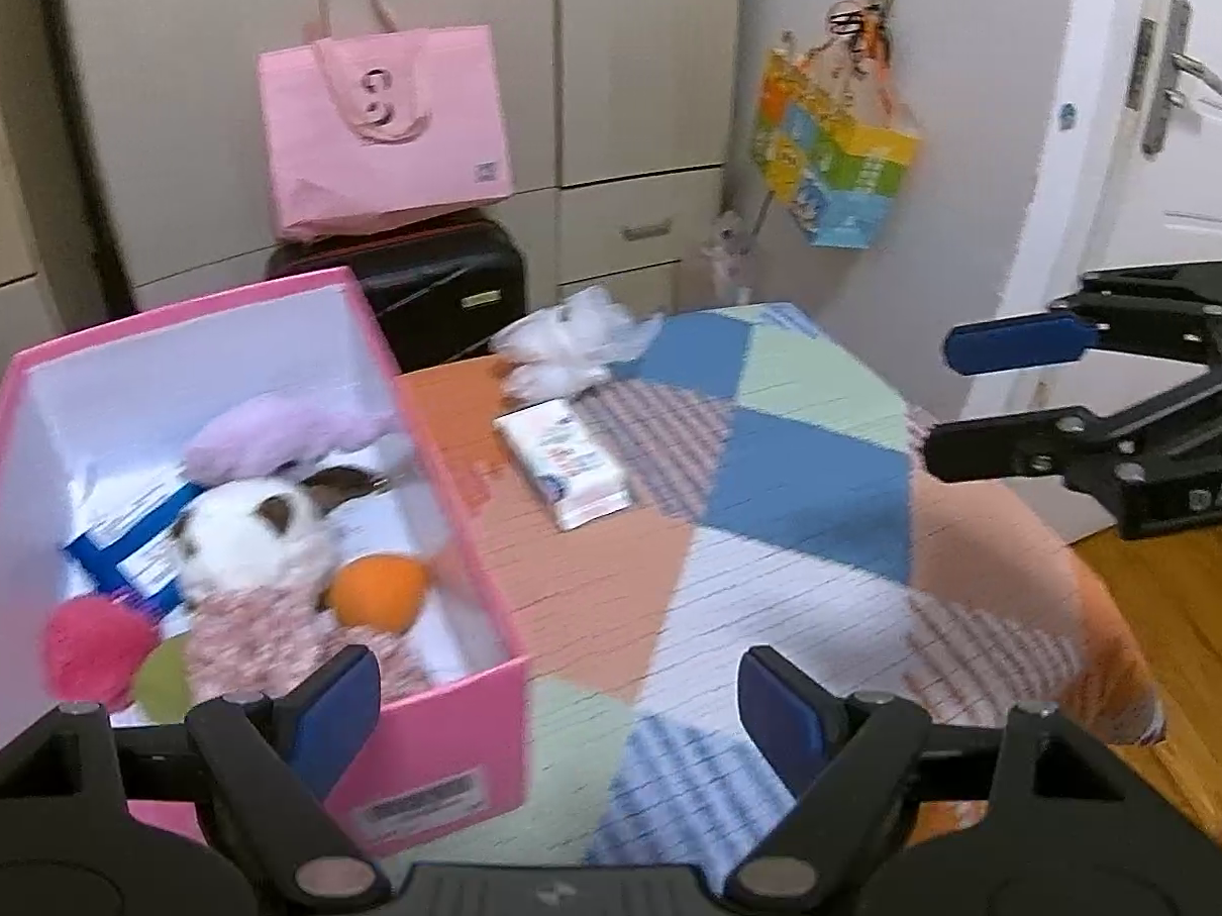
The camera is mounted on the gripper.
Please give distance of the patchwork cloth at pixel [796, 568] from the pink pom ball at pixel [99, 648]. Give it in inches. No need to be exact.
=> ~14 inches.
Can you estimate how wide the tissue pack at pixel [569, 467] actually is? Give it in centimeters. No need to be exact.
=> ~5 centimeters.
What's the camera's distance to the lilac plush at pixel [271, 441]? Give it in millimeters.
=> ~340 millimeters.
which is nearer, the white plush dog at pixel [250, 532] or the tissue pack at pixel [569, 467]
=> The white plush dog.
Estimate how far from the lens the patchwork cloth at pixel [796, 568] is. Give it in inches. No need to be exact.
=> ~16 inches.
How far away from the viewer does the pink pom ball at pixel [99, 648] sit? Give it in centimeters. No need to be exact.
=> ~30 centimeters.
